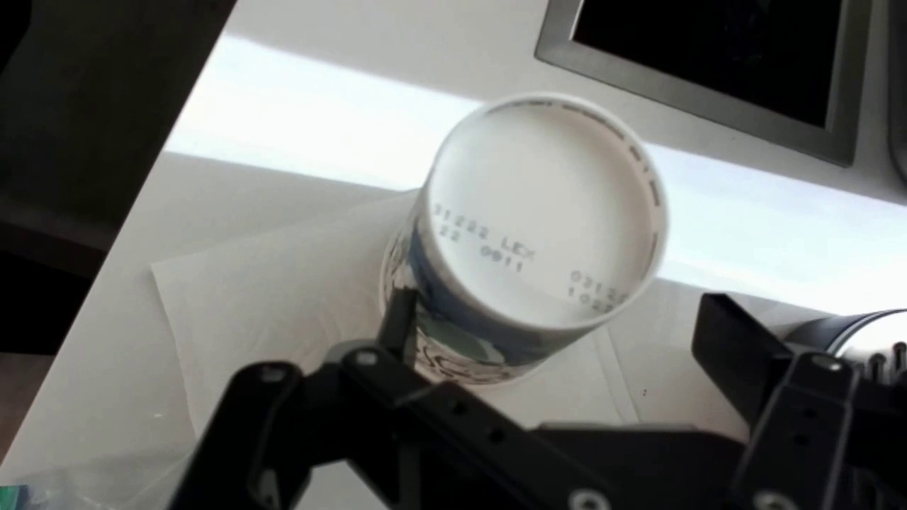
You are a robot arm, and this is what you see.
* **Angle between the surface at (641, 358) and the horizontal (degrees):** 0
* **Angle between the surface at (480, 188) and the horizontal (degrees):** 4
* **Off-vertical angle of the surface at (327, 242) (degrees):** 90
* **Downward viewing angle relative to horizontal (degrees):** 75
